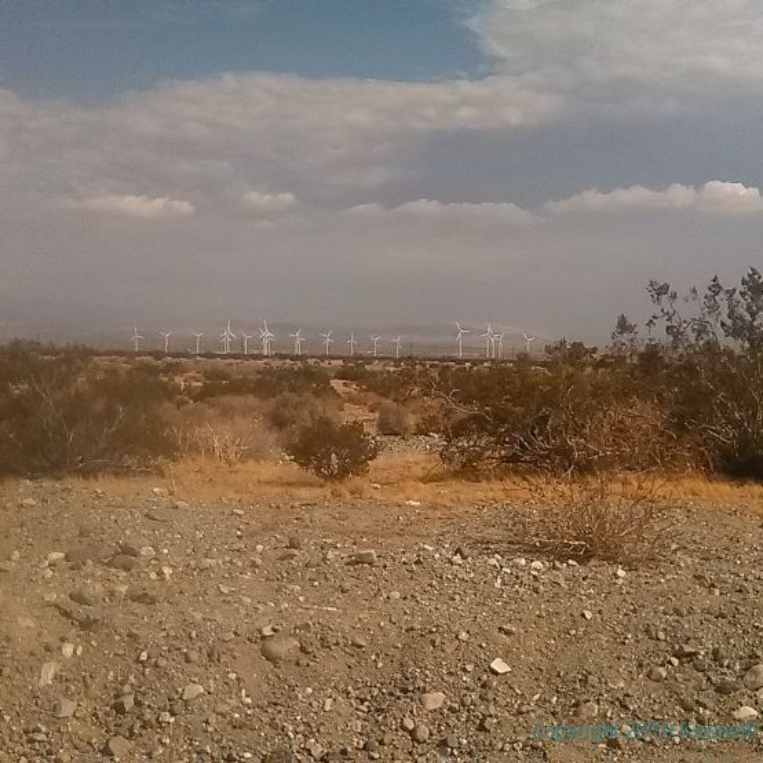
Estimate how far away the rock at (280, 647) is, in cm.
726.2
